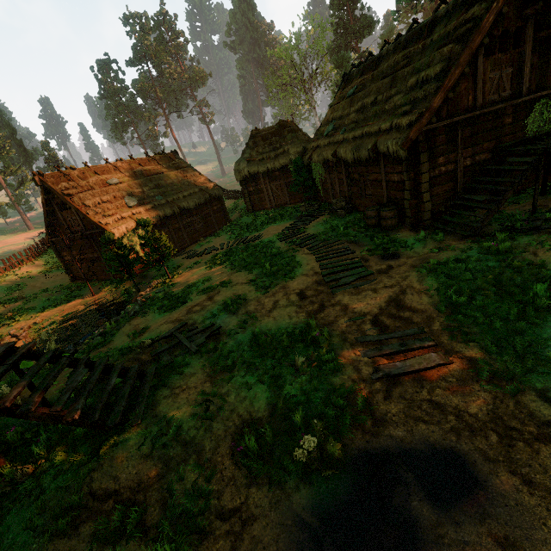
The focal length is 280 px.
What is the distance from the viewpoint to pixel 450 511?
10.5 feet

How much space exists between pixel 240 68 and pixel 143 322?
267 ft

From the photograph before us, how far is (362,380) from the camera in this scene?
4.99 m

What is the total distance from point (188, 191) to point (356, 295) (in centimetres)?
2056

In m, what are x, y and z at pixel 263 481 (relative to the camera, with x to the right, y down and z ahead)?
(-0.18, 3.02, 4.04)

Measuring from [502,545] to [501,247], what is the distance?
6995 mm

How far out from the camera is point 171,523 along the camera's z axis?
12.7ft

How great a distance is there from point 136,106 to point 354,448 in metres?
80.1

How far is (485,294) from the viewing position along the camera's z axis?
6258mm

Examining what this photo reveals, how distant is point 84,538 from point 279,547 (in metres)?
2.85

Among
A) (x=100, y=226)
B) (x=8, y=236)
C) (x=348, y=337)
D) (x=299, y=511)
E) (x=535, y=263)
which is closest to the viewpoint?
(x=299, y=511)

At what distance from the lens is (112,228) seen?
17.8 metres

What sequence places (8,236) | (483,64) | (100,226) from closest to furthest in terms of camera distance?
1. (483,64)
2. (100,226)
3. (8,236)

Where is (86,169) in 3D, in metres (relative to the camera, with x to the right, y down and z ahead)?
(-13.80, -7.77, 20.12)

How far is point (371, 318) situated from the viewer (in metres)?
6.66

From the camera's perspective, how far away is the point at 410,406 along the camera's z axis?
4434mm

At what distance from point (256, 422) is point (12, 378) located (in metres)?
9.05

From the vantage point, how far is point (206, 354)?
7184 millimetres

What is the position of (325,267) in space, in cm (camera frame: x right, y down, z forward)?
(184, -30, 1023)

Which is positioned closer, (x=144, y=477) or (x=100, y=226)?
(x=144, y=477)

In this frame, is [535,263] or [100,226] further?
[100,226]

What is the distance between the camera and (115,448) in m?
4.97

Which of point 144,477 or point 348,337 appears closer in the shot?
point 144,477
